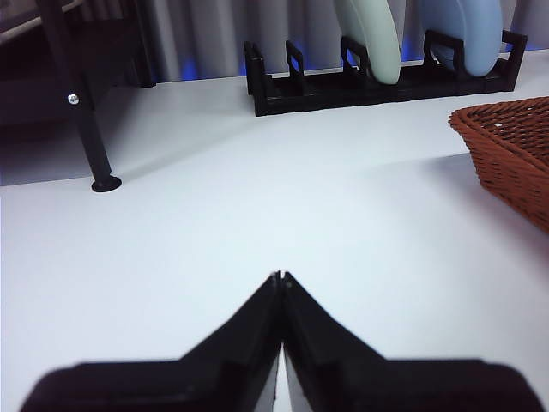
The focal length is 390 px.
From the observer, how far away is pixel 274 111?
22.17 inches

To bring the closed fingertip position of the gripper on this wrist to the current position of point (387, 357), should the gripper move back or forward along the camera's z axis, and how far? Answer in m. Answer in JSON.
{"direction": "forward", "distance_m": 0.094}

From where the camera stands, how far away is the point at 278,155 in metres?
0.455

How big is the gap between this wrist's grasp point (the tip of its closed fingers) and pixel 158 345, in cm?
14.5

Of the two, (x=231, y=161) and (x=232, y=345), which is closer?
(x=232, y=345)

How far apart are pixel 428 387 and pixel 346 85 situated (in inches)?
23.39

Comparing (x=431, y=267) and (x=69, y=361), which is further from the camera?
(x=431, y=267)

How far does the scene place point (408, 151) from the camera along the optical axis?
0.450 m

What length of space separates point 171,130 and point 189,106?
3.88 inches

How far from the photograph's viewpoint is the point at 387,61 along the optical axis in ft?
1.756

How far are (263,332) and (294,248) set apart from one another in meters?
0.223

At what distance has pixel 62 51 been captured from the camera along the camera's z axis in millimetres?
318

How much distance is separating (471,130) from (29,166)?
46.9cm

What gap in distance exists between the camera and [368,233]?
32.6cm

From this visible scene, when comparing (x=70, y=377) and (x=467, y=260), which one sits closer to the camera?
(x=70, y=377)

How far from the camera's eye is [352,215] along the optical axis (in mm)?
349

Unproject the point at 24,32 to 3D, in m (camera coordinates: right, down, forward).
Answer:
(-0.242, -0.164, 0.366)

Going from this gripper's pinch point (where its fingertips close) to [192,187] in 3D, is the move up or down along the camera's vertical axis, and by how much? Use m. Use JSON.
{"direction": "up", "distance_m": 0.046}

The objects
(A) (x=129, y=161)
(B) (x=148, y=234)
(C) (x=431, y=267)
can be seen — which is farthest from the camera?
(A) (x=129, y=161)

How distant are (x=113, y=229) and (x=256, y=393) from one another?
0.974ft

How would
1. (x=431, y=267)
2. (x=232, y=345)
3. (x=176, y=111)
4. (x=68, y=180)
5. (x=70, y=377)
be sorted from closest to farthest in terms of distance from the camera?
(x=70, y=377) → (x=232, y=345) → (x=431, y=267) → (x=68, y=180) → (x=176, y=111)

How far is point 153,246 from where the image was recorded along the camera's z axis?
1.055 ft

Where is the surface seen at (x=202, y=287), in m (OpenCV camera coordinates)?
(-0.056, 0.058, 0.281)

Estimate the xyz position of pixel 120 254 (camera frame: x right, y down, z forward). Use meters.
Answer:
(-0.129, 0.039, 0.316)

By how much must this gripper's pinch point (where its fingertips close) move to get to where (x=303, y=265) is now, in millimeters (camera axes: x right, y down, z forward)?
(17, 18, 163)

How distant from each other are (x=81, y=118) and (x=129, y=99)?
311 millimetres

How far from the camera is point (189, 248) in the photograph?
0.318 m
